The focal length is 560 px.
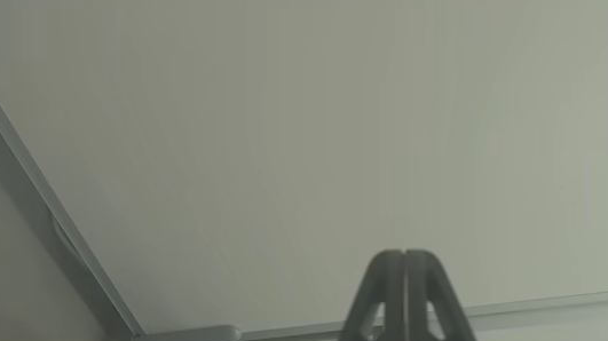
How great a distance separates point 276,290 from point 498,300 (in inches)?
13.85

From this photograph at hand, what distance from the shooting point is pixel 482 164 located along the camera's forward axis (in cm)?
69.8

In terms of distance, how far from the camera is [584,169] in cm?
68.0

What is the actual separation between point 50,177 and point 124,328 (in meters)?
0.331

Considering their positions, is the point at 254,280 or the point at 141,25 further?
the point at 254,280

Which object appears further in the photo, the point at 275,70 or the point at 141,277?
the point at 141,277

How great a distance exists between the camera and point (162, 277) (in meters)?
0.904

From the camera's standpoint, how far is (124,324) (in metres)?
0.989

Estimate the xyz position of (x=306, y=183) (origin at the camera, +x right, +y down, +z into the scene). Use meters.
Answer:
(0.004, 0.018, 0.755)

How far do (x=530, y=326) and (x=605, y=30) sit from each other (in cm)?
49.2

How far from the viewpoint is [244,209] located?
797 millimetres

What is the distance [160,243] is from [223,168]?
18.0 centimetres

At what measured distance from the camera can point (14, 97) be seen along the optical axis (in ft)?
2.317

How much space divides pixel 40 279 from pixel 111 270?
0.107 meters

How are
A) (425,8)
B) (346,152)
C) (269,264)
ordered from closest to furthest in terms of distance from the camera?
(425,8) < (346,152) < (269,264)

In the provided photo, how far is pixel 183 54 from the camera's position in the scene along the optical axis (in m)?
0.648

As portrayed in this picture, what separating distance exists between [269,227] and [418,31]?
361mm

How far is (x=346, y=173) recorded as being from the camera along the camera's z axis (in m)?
0.736

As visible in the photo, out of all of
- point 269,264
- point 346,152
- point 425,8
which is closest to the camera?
point 425,8

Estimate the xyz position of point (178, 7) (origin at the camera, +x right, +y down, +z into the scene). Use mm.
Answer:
(-126, -167, 611)

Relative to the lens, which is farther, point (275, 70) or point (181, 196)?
point (181, 196)

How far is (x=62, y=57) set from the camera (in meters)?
0.667

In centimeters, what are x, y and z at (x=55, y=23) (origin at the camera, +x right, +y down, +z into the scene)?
(-25.4, -15.2, 63.9)
